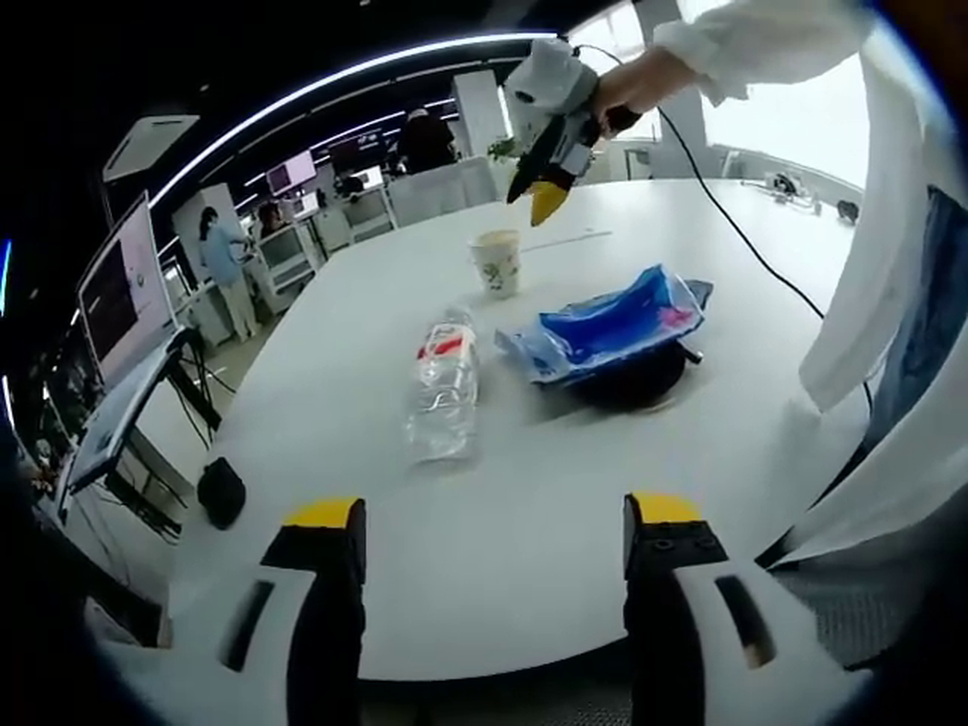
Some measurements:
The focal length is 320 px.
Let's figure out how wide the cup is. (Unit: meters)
0.060 m.
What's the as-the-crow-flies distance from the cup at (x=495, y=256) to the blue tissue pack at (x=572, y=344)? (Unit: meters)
0.191 m.
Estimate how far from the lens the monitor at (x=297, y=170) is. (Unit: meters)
2.510 m.
